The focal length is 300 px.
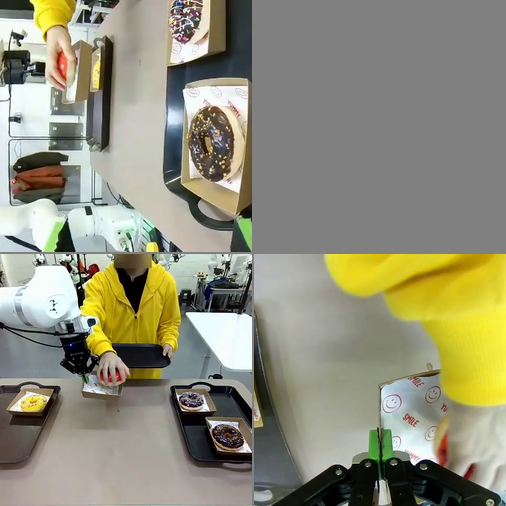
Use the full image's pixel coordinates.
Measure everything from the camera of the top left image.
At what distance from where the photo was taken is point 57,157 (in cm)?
426.6

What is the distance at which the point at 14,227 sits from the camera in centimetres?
98.1

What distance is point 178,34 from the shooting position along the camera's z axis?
16.58 inches

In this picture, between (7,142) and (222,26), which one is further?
(7,142)

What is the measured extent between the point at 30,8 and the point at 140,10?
13.402 feet

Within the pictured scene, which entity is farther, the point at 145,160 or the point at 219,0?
the point at 145,160

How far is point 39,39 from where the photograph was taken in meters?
4.24

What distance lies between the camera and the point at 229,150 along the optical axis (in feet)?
1.02

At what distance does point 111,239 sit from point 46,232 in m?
0.25

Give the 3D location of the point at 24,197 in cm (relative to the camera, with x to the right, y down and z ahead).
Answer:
(-150.1, 102.5, 408.4)

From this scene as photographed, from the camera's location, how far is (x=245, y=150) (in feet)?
0.96

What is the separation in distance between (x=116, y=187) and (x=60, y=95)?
3634 millimetres

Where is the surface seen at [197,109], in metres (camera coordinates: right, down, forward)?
(0.093, -0.022, 0.378)

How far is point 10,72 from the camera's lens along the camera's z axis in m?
0.70

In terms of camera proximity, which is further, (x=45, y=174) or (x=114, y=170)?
(x=45, y=174)

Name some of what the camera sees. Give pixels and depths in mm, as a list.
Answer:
- chocolate donut (212, 144): 342 mm
- purple sprinkled donut (187, 12): 388 mm

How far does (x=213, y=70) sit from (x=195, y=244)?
0.27 m

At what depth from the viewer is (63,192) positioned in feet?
14.13
